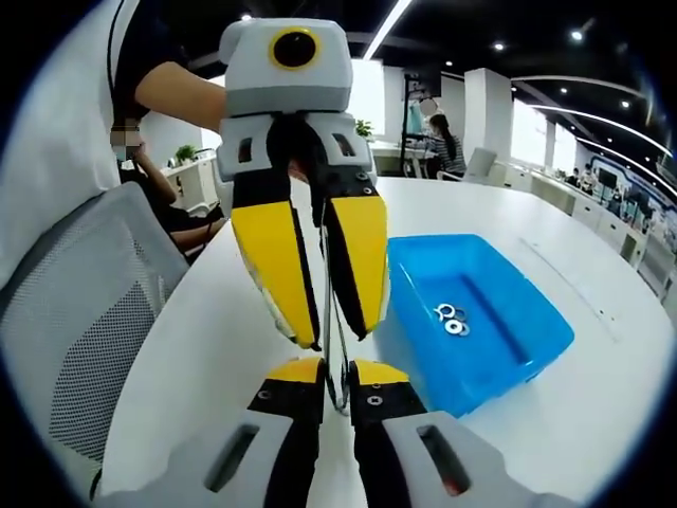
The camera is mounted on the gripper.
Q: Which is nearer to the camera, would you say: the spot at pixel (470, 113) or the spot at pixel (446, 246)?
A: the spot at pixel (446, 246)
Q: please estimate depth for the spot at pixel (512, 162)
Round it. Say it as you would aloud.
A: three hundred thirty-one centimetres
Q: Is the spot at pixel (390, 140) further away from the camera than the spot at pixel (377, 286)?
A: yes
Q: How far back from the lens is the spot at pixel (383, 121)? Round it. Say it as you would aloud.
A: three hundred seventy-one centimetres
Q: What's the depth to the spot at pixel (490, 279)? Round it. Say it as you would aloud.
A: twenty centimetres
